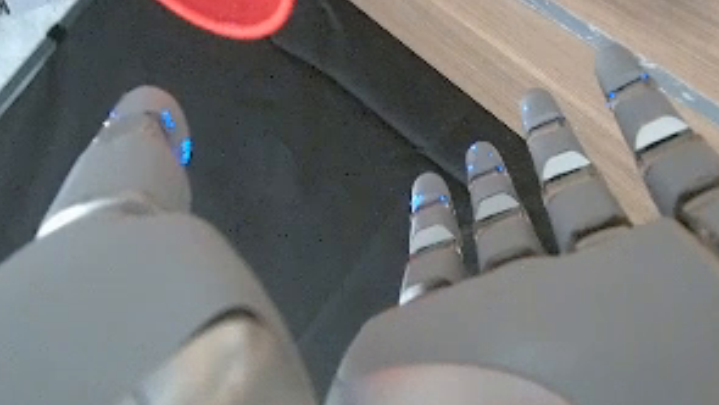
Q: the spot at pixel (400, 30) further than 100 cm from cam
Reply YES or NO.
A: NO.
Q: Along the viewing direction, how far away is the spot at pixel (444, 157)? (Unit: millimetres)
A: 571
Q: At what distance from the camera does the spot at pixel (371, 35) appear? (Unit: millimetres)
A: 662
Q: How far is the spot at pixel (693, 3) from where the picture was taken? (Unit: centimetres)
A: 19.5
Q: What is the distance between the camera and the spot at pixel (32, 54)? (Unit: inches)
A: 37.7
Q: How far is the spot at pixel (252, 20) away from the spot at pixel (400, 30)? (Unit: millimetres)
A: 304
